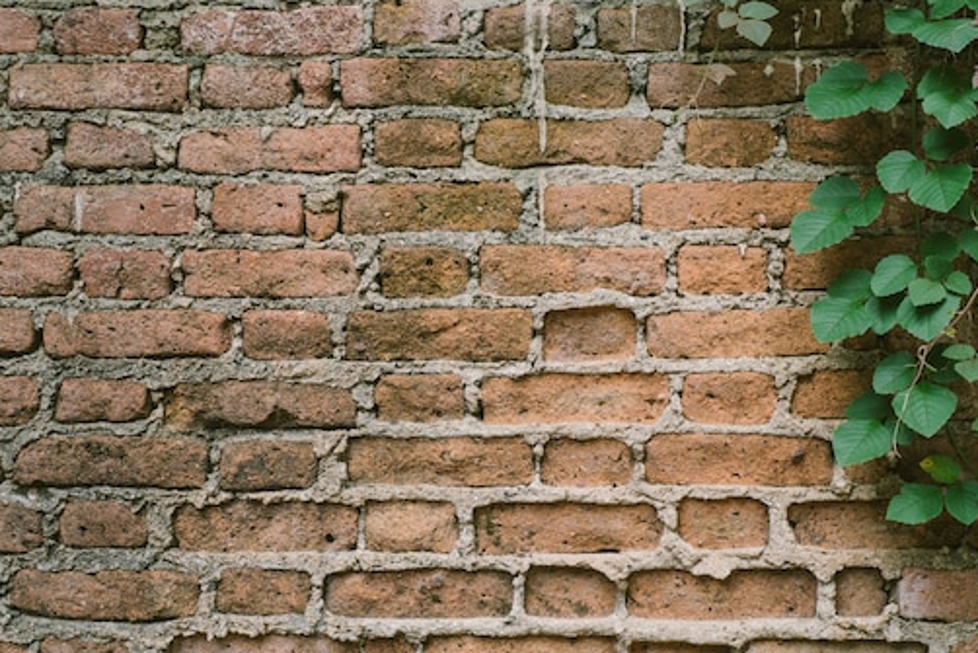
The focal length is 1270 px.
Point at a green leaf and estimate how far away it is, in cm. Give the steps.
Pixel: (852, 92)
Edge pixels: (805, 98), (904, 84)
Span in pixels = √((904 - 805)² + (98 - 84)²) = 100 px
Actual span ≈ 11.1 cm
Distance from the camera = focal length × actual span / span in pixels = 1270 × 11.1 / 100 = 141.0 cm
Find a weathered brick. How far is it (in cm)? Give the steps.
Pixel: (113, 462)
Edge pixels: (16, 460), (205, 462)
Span in pixels = √((205 - 16)² + (462 - 460)²) = 189 px
Actual span ≈ 22.0 cm
Distance from the camera = focal length × actual span / span in pixels = 1270 × 22.0 / 189 = 147.8 cm
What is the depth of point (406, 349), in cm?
148.0
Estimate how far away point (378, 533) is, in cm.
148.0
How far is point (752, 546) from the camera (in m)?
1.48
